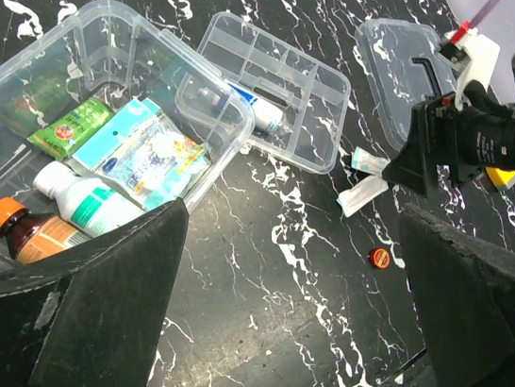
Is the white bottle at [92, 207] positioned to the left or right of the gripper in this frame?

left

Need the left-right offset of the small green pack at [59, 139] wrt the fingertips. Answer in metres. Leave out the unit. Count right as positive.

-0.217

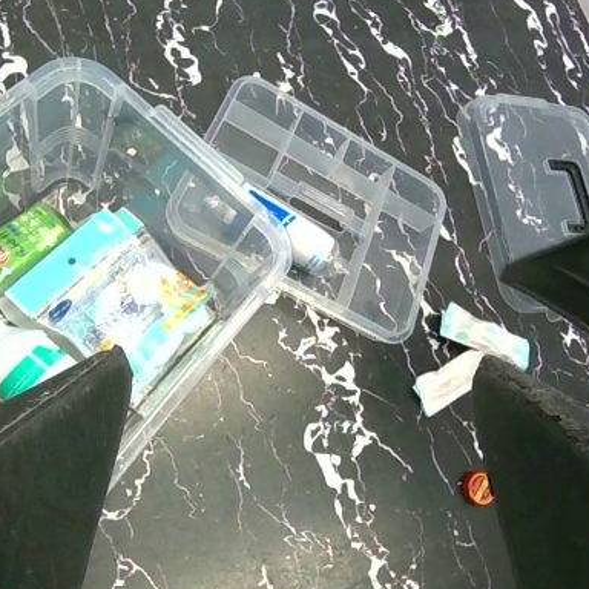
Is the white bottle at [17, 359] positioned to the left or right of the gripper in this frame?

left

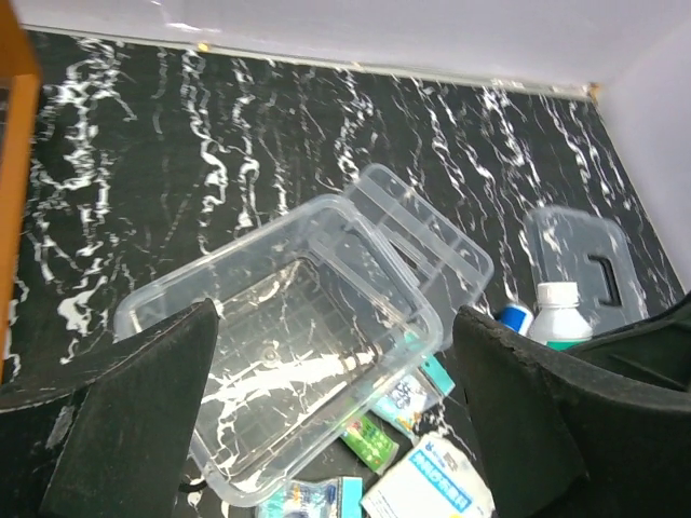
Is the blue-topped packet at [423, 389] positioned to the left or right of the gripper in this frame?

right

